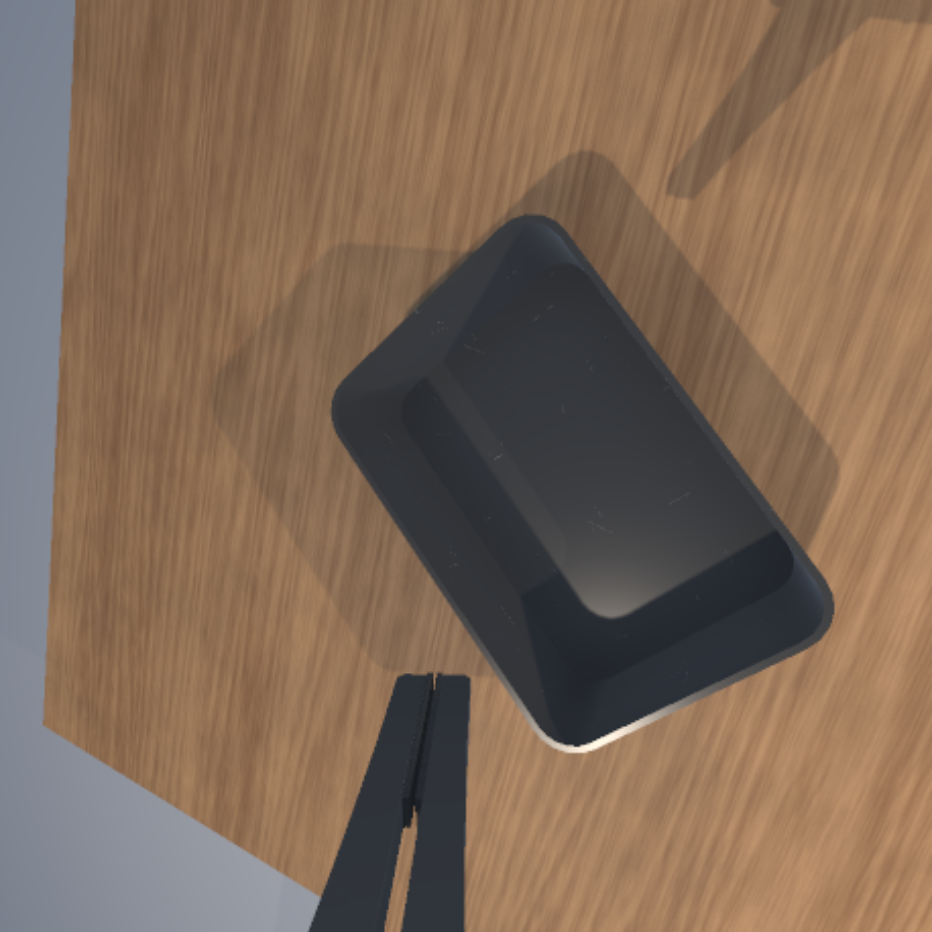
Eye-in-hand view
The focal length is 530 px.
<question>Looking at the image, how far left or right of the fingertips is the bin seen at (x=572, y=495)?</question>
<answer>Right by 2.1in</answer>
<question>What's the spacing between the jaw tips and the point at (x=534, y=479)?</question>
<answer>8.2in</answer>
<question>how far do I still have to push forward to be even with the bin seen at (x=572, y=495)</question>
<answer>7.8in</answer>
